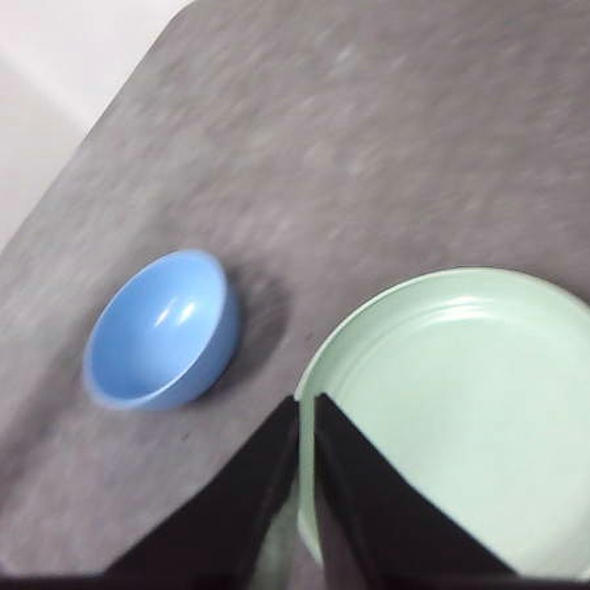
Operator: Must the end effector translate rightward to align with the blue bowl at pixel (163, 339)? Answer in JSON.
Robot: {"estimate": false}
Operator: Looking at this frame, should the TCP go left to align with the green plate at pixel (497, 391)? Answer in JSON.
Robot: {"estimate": false}
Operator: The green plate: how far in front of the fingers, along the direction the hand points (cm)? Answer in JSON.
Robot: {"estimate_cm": 19.2}
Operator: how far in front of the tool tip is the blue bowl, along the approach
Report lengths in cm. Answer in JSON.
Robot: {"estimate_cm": 35.0}
